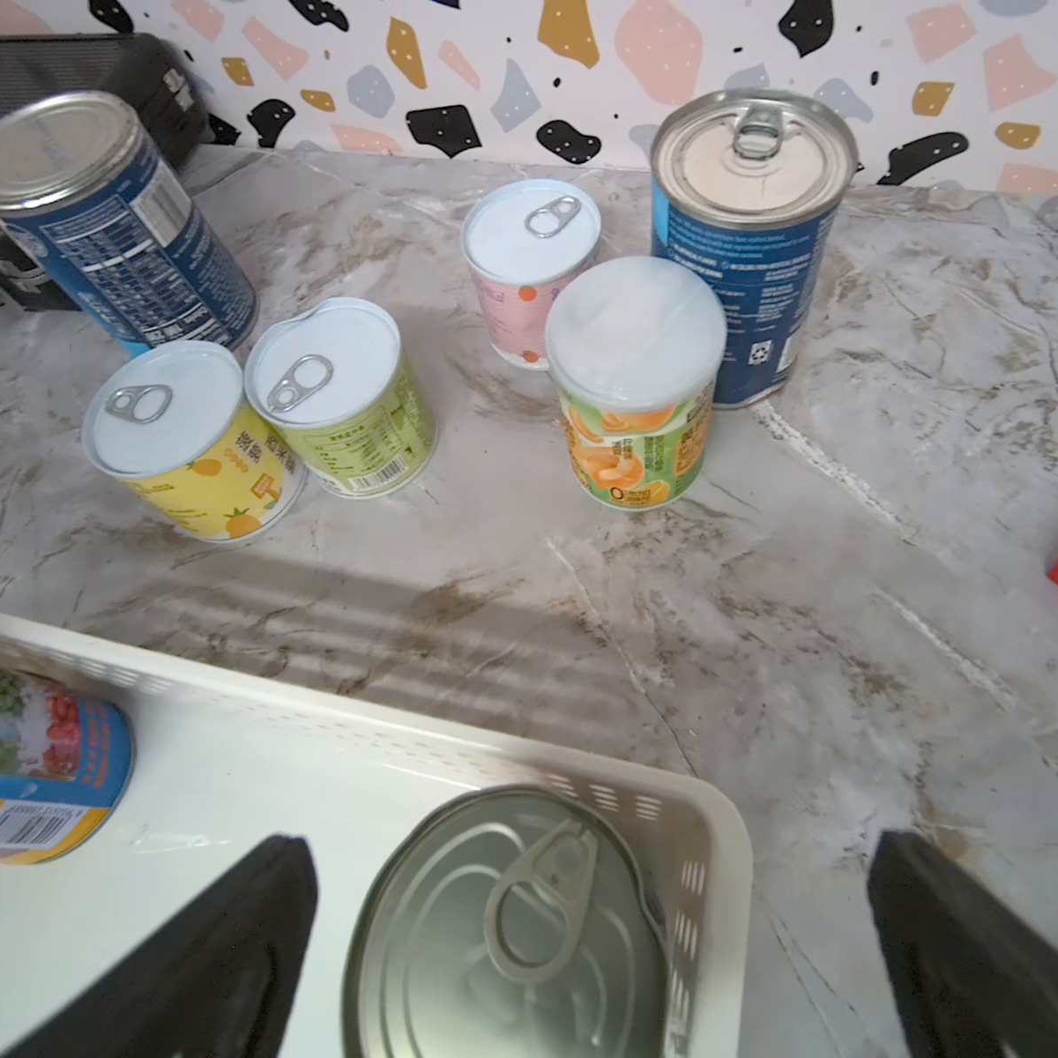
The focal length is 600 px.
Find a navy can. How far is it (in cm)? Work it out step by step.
Pixel: (64, 170)
Edges: (61, 287), (173, 172)
Apparent span = sqrt((173 - 61)^2 + (287 - 172)^2) = 161 px
Real span ≈ 8.1 cm
Depth = focal length * real span / apparent span = 600 * 8.1 / 161 = 30.2 cm
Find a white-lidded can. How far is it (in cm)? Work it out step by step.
Pixel: (329, 380)
Edges: (281, 431), (411, 371)
Apparent span = sqrt((411 - 281)^2 + (431 - 371)^2) = 143 px
Real span ≈ 6.3 cm
Depth = focal length * real span / apparent span = 600 * 6.3 / 143 = 26.4 cm
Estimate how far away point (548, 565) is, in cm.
29.7
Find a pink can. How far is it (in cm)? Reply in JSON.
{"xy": [534, 226], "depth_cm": 31.9}
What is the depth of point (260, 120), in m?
0.487
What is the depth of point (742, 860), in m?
0.162
